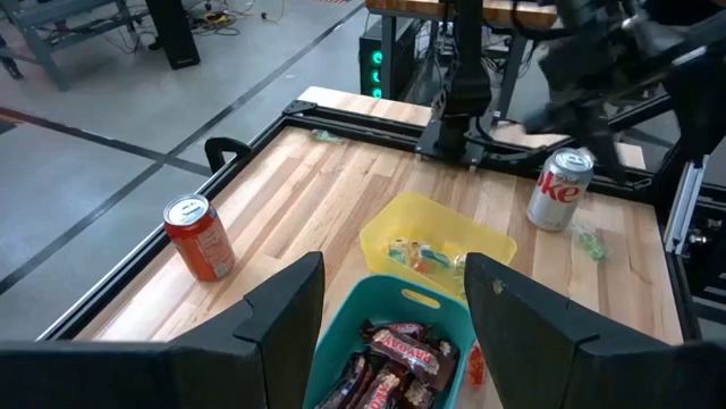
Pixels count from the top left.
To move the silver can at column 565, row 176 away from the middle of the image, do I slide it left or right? Right.
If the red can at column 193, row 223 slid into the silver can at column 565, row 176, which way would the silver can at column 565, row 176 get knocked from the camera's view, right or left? Right.
